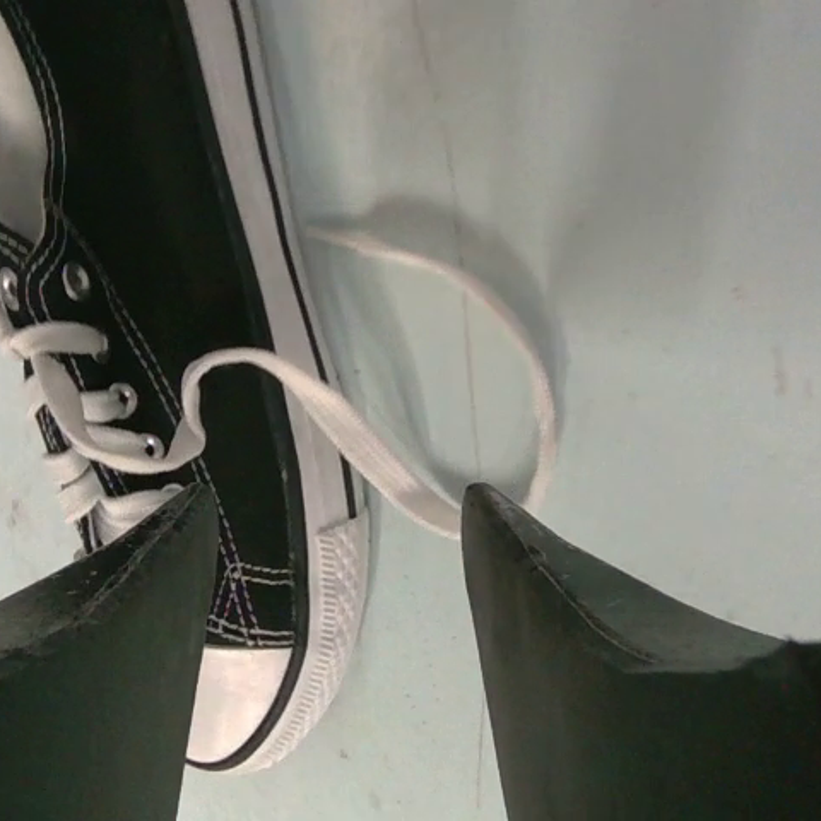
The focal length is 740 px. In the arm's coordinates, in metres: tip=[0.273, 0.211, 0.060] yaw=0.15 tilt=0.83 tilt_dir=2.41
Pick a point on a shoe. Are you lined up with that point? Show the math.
Shoe: pixel (144, 289)
Going straight down, the gripper lands at: (455, 433)
Error right in the picture: about -0.066 m
Error up in the picture: about 0.037 m
Picture right, in the arm's axes = (cos(yaw), sin(yaw)) = (cos(0.15), sin(0.15)) = (0.989, 0.149)
Picture up, in the arm's axes = (-sin(yaw), cos(yaw)) = (-0.149, 0.989)
Move = error right * picture right + error up * picture up = -0.066 * (0.989, 0.149) + 0.037 * (-0.149, 0.989) = (-0.071, 0.027) m
Target = tip + move = (0.273, 0.211) + (-0.071, 0.027) = (0.202, 0.238) m
Length of the move = sqrt((-0.071)^2 + 0.027^2) = 0.076 m
Lined up (within 0.02 m)? 0.076 >= 0.02, so no
